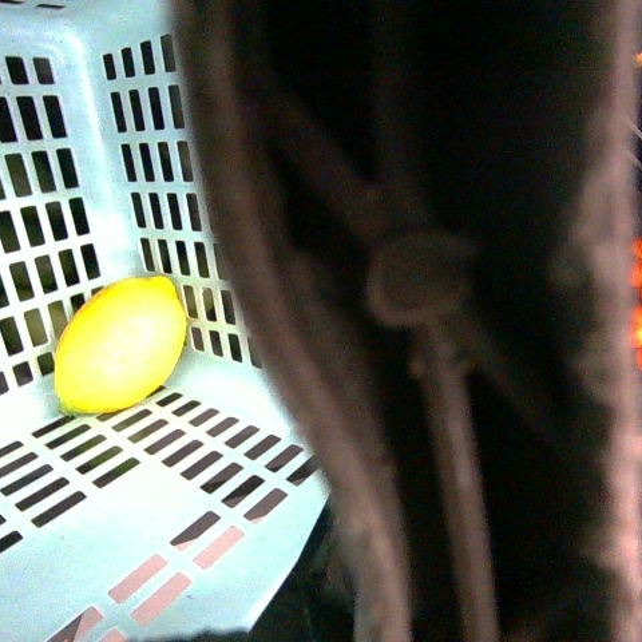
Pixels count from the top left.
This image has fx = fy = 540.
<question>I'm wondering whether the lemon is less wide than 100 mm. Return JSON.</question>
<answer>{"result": true}</answer>
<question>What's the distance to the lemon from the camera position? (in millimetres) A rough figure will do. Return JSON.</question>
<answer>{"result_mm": 302}</answer>
